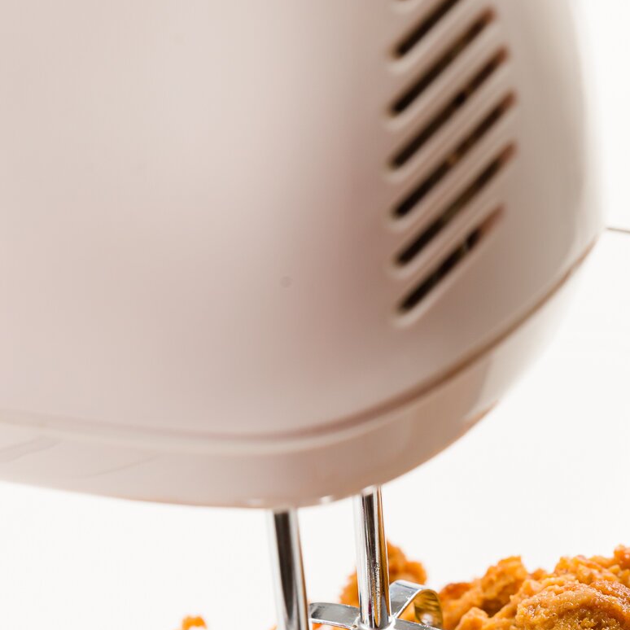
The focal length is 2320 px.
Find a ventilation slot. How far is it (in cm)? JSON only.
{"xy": [454, 156], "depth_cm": 44.7}
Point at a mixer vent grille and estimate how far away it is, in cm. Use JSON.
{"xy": [447, 124], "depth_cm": 44.4}
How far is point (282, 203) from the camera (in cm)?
43.2
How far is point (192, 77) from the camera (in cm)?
42.7
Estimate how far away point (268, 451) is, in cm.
45.1
